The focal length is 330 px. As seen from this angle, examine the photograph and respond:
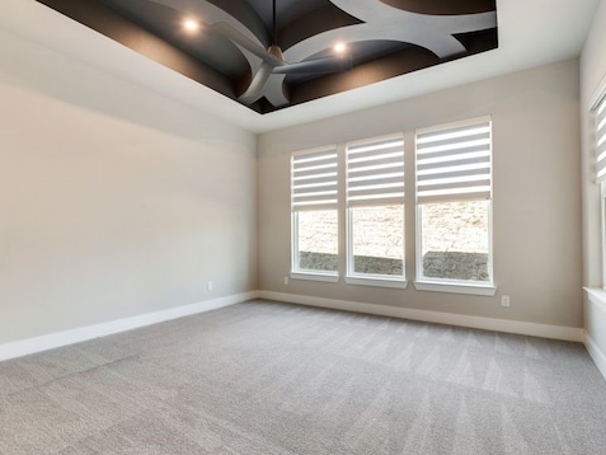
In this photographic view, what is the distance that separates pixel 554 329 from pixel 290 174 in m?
4.02

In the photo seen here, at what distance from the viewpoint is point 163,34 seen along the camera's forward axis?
3619 millimetres

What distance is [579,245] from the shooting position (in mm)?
3508

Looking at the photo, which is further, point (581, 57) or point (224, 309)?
point (224, 309)

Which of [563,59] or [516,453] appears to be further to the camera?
[563,59]

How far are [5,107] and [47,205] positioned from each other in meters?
0.93

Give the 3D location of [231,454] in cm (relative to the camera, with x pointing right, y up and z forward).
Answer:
(-38, -119, 166)

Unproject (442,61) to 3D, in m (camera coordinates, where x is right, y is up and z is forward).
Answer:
(1.48, 1.76, 3.64)

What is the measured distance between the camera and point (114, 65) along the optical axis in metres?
3.60

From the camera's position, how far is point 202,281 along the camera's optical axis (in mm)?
4792

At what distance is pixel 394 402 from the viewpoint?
2219 millimetres

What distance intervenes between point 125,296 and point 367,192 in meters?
3.47

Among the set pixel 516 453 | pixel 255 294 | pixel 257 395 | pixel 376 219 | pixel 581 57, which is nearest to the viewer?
pixel 516 453

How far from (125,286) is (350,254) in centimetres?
306

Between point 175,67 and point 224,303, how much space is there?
3296 millimetres

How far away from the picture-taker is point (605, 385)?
2.47 meters

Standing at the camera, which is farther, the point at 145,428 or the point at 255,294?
the point at 255,294

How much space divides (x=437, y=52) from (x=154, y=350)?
4.18 meters

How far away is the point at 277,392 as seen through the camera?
7.70ft

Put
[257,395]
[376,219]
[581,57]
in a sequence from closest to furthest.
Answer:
[257,395], [581,57], [376,219]

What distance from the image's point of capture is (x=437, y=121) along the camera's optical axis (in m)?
4.27

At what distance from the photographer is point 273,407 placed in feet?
7.00

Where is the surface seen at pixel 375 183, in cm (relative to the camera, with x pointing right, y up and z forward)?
(101, 61, 475)
